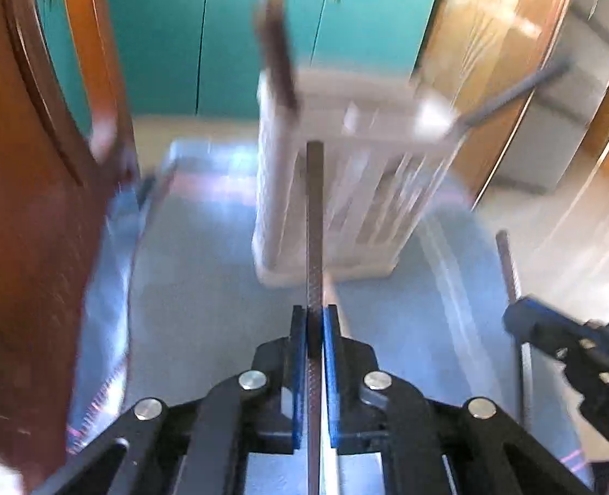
> how far away is the white slotted basket at (371,203) from the camera in this shot
If something is missing from the image, reply can't see it.
The camera is 24.8 cm from the white slotted basket at (371,203).
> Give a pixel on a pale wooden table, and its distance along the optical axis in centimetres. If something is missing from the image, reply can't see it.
can't see it
